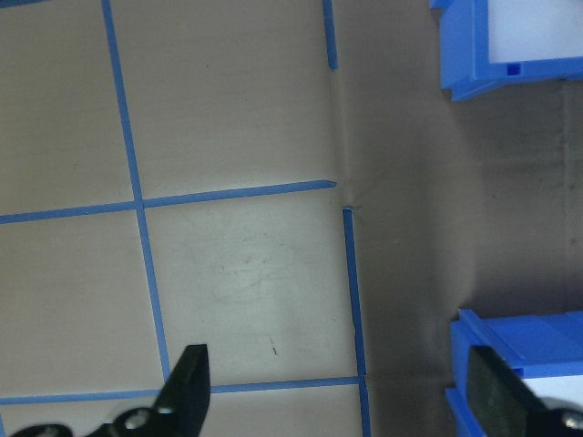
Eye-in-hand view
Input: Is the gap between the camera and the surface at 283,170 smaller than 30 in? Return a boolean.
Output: true
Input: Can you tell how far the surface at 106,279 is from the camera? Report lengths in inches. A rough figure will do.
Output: It's roughly 20 in from the lens.
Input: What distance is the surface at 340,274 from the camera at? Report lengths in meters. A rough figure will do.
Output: Estimated at 0.49 m.
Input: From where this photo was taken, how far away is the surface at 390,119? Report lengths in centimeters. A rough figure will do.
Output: 46 cm, roughly.
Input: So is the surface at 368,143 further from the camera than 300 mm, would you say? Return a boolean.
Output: true
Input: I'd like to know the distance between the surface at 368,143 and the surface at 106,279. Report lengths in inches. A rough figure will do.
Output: Close to 14 in.
